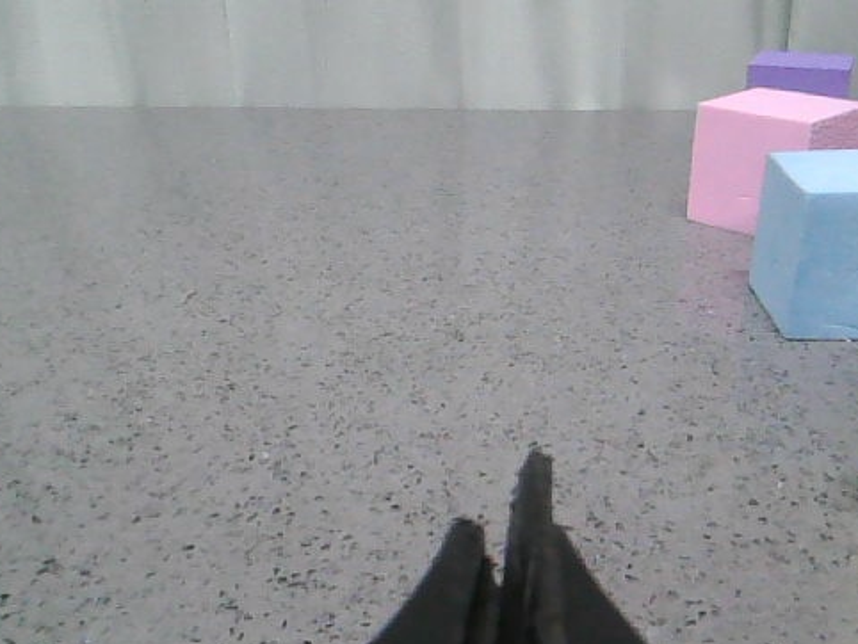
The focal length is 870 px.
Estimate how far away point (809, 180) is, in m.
0.326
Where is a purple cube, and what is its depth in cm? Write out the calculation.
Position in the image: (777, 70)
Opposite edges: (749, 64), (850, 77)
Span in the image = sqrt((850 - 749)^2 + (77 - 64)^2) = 102 px
Physical span: about 6.0 cm
Distance = focal length * physical span / span in the image = 870 * 6.0 / 102 = 51.2 cm
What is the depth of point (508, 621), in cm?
10.9
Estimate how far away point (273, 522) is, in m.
0.238
